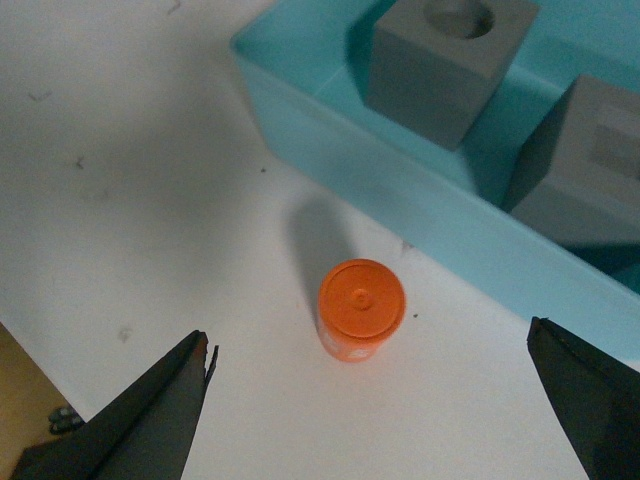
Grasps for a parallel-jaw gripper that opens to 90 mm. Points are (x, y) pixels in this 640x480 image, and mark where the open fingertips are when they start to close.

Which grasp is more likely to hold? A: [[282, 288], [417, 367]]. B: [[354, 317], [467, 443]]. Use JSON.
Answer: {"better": "A", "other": "finger_hits_object"}

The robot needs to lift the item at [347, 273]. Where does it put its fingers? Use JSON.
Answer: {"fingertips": [[303, 288], [409, 339]]}

